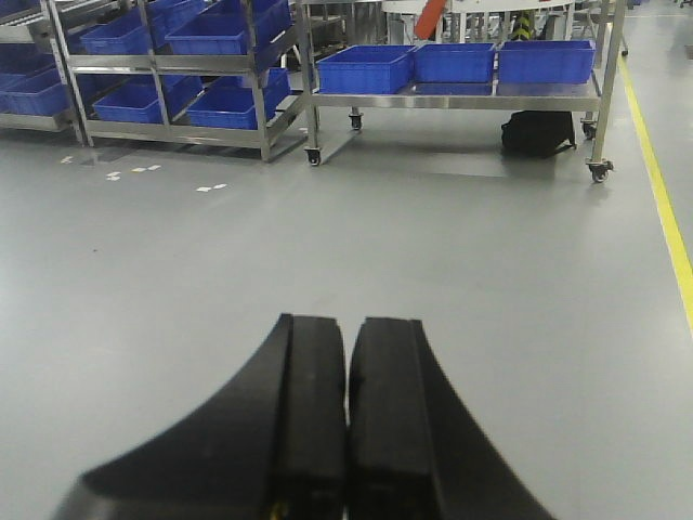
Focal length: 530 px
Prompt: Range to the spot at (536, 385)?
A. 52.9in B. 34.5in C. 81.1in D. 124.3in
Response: A

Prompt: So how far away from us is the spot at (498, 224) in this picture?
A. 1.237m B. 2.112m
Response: B

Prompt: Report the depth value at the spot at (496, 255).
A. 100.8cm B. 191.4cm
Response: B

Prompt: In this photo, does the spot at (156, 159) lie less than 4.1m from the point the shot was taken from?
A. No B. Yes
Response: B

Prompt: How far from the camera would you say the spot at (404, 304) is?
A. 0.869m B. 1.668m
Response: B

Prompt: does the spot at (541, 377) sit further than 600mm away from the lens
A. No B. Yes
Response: B

